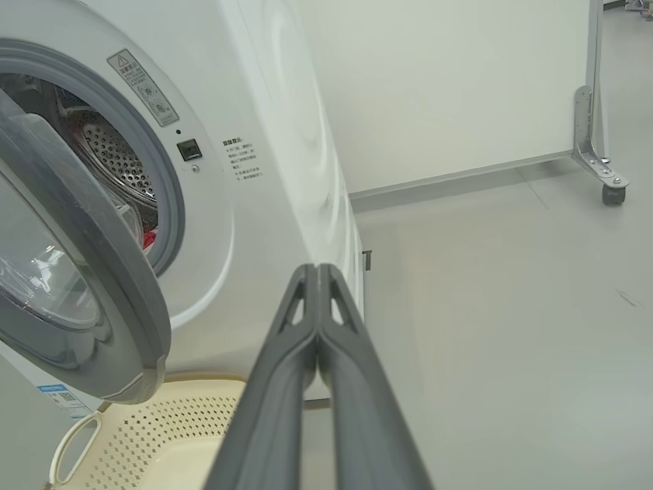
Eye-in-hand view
In this picture, how far from the camera is the spot at <147, 429> (meters)?
About 0.56 m.

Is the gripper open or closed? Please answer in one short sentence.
The gripper is closed.

Is the spot at <630, 217> or the spot at <449, 201> the nearer one?
The spot at <630, 217>.

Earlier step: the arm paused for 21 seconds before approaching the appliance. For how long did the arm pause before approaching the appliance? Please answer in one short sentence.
The arm paused for 21 seconds.

Distance of the spot at <530, 18> relative to the washing machine door at <116, 294> (meters)?
About 0.89 m.

The washing machine door at <116, 294> and the spot at <557, 18>: which of them is farther from the lens?
The spot at <557, 18>.

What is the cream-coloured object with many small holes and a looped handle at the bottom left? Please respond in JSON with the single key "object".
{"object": "basket"}

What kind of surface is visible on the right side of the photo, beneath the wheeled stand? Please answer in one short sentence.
It is a smooth, light grey floor.

